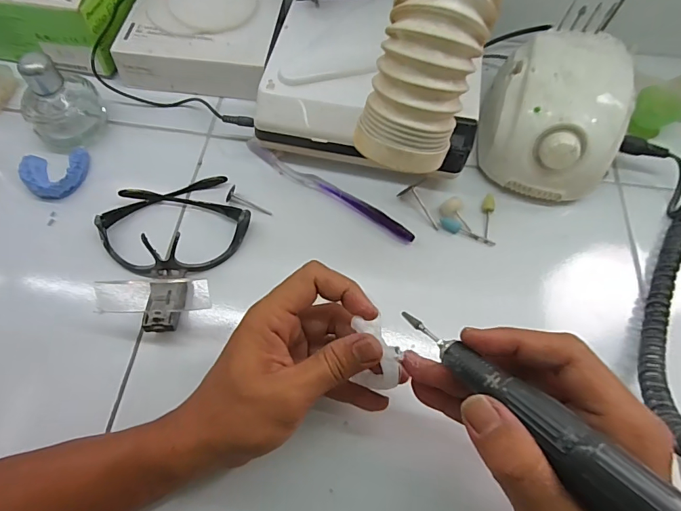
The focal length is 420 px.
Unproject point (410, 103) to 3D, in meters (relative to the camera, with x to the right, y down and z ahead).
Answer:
(0.039, -0.089, 0.253)

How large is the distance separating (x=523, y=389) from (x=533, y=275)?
0.19m

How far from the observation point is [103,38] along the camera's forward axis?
1.359 feet

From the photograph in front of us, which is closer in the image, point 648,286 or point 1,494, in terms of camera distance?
point 1,494

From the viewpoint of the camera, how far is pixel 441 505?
29.8cm

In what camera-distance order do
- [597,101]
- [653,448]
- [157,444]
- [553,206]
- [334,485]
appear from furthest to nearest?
[553,206] > [597,101] > [334,485] > [157,444] > [653,448]

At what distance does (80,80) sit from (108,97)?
0.097 ft

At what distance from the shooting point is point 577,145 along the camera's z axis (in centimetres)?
36.3

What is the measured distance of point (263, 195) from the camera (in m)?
0.39

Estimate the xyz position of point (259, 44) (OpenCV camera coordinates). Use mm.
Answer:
(-88, -222, 430)

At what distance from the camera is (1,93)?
16.33 inches

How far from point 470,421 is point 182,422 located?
164 millimetres

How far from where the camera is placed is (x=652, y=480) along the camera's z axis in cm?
18.9

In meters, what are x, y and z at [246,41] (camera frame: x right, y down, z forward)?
(-0.102, -0.226, 0.429)

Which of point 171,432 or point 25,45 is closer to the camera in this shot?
point 171,432

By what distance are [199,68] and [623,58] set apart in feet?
1.29

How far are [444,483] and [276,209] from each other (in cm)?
25.4

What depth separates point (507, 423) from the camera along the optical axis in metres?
0.21

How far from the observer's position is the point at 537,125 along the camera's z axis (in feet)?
1.24

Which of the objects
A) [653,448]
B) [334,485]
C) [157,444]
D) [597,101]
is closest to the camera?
[653,448]

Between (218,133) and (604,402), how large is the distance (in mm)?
387

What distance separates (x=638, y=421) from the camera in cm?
21.0

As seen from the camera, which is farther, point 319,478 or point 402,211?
point 402,211
